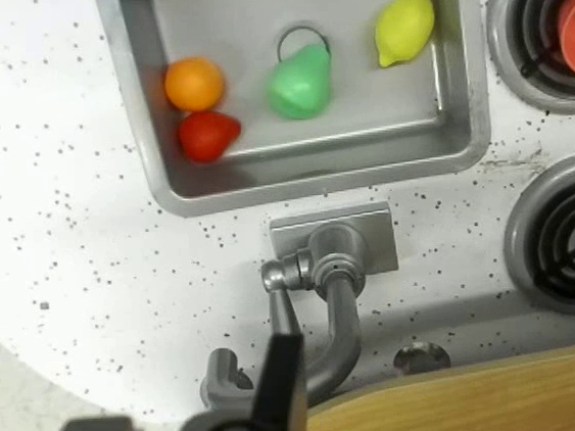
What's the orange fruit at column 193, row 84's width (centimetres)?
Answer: 4.4 centimetres
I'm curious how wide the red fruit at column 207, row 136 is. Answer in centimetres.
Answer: 4.3 centimetres
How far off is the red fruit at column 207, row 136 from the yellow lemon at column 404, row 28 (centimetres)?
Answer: 16.2 centimetres
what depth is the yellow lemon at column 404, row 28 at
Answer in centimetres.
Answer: 53.3 centimetres
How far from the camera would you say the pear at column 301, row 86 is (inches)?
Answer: 21.1 inches
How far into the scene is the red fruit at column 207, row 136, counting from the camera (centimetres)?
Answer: 54.8 centimetres
